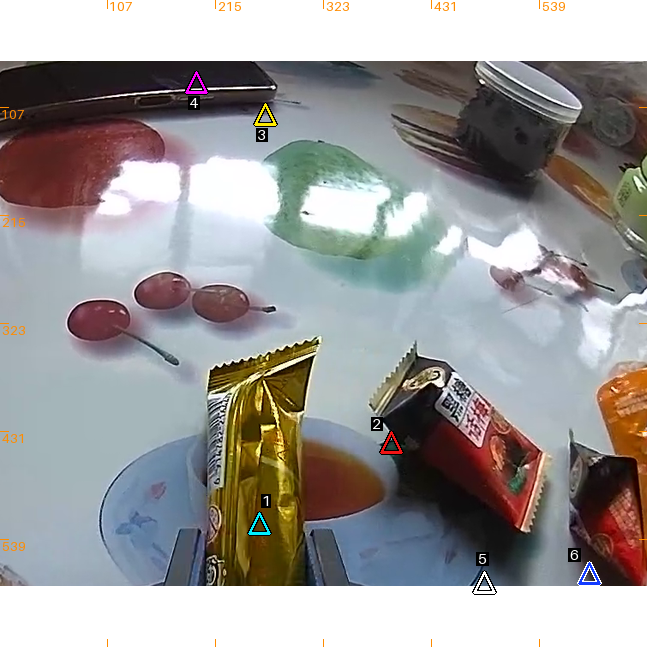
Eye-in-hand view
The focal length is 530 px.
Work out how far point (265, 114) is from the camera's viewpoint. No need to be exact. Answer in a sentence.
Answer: Seen from the camera, point (265, 114) lies at a depth of 11in.
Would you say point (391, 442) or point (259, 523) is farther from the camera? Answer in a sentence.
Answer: Checking point (391, 442) against point (259, 523), the farther from the camera turns out to be point (391, 442).
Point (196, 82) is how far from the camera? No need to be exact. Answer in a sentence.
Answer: Looking through the camera, point (196, 82) is about 11in away.
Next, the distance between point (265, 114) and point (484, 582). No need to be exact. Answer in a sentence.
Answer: The actual distance between point (265, 114) and point (484, 582) is close to 10in.
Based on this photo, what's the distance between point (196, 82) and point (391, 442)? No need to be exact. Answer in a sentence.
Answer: The distance of point (196, 82) from point (391, 442) is about 9in.
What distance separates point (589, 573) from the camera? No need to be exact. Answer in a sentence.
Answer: The distance between the lens and point (589, 573) is 6in.
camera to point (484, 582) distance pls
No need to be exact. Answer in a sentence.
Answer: Point (484, 582) appears at a camera distance of 5in.
